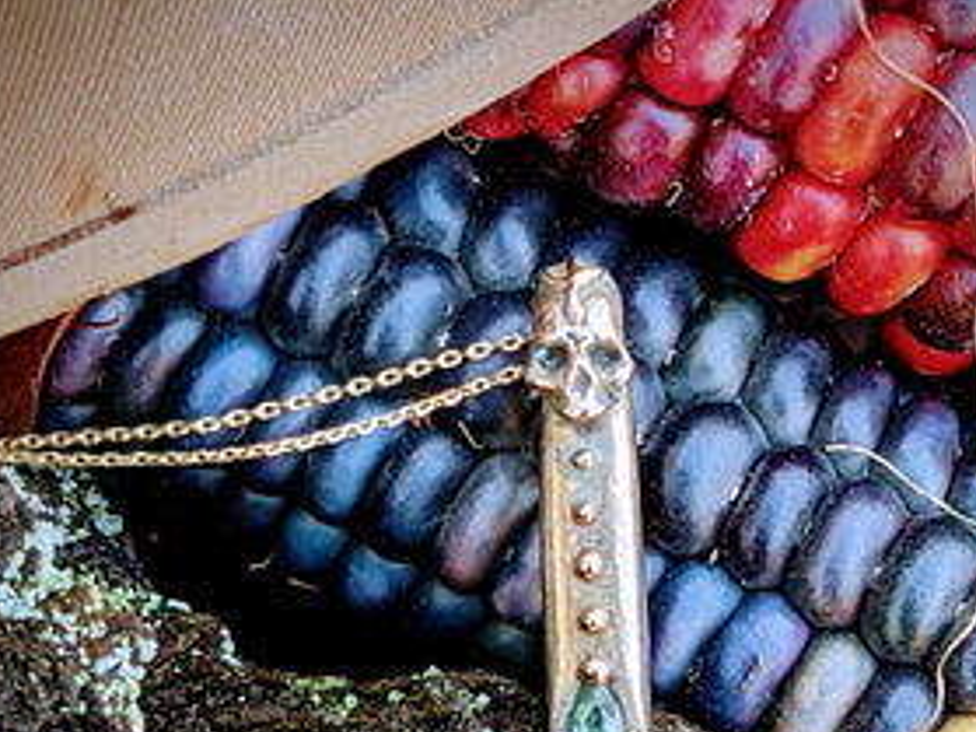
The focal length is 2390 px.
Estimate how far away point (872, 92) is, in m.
0.144
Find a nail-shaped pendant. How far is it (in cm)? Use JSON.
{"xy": [596, 684], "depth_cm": 14.2}
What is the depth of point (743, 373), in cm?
15.2
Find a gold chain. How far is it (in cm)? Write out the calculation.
Position in the image: (274, 408)
Endpoints: (1, 457), (519, 366)
Size in the image = √((519 − 1)² + (457 − 366)²) = 526 px
Actual size ≈ 3.2 cm
Depth = focal length × actual size ÷ size in the image = 2390 × 3.2 ÷ 526 = 14.5 cm
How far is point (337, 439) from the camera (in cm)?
14.6
